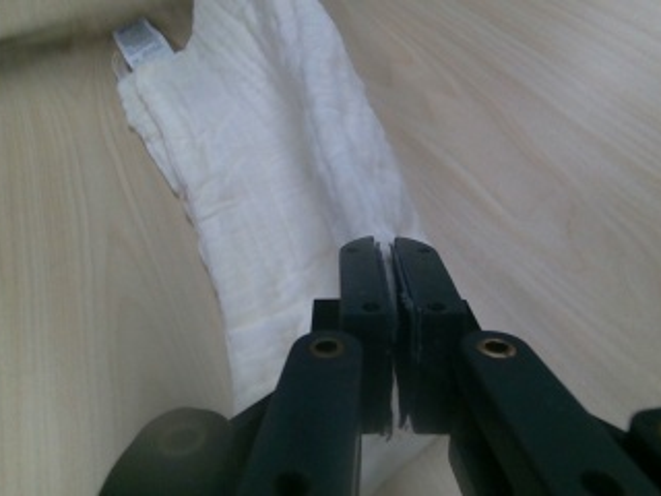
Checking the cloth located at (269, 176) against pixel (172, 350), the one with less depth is pixel (172, 350).
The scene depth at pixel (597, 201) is 7.1 inches.
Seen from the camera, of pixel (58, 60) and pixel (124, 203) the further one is pixel (58, 60).
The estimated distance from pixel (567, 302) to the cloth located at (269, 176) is 5.5 inches.
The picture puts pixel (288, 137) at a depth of 8.8 inches.
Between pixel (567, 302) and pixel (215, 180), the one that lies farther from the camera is pixel (215, 180).
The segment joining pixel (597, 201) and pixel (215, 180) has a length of 6.8 inches.
